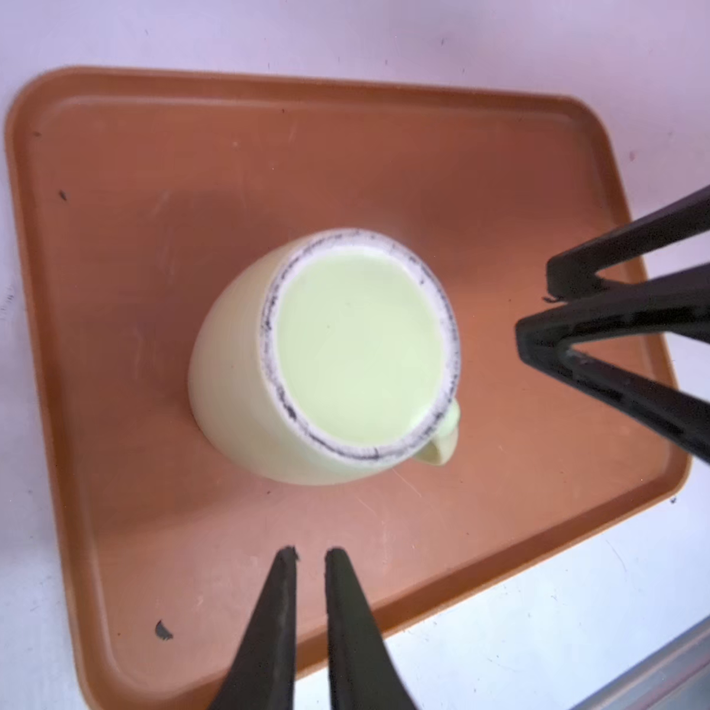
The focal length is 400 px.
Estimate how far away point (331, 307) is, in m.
0.10
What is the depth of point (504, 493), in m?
0.23
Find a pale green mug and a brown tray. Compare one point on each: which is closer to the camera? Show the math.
Pale green mug: at (325, 365), depth ≈ 9.7 cm
Brown tray: at (171, 173), depth ≈ 19.6 cm
Comparison: 9.7 < 19.6
Answer: pale green mug
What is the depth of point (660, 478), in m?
0.27
